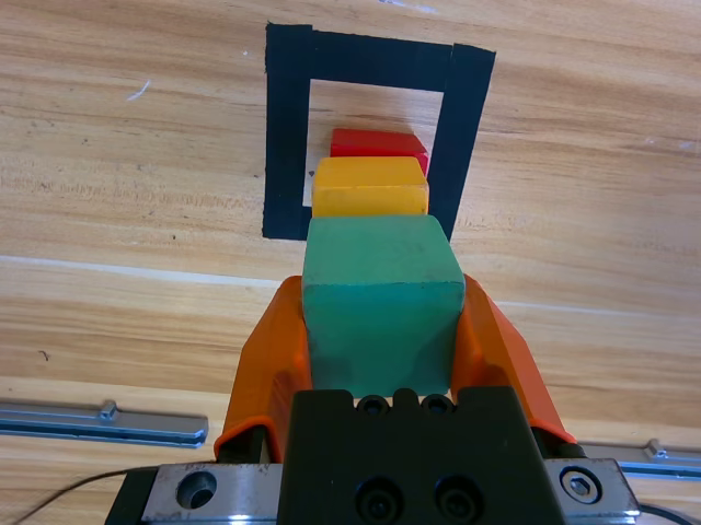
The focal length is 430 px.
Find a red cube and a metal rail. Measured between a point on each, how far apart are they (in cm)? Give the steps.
Red cube: pixel (377, 144), depth ≈ 18.6 cm
Metal rail: pixel (99, 422), depth ≈ 28.4 cm
Difference in the image plane ≈ 23.8 cm
Depth difference = 28.4 − 18.6 = 9.8 cm
Distance = √(difference in the image plane² + depth difference²) = √(23.8² + 9.8²) = 25.7 cm
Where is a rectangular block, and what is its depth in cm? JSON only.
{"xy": [370, 188], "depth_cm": 13.7}
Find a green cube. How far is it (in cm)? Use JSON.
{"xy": [377, 301], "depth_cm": 11.1}
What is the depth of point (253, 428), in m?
0.086
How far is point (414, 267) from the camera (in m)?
0.113
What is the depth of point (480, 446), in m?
0.070
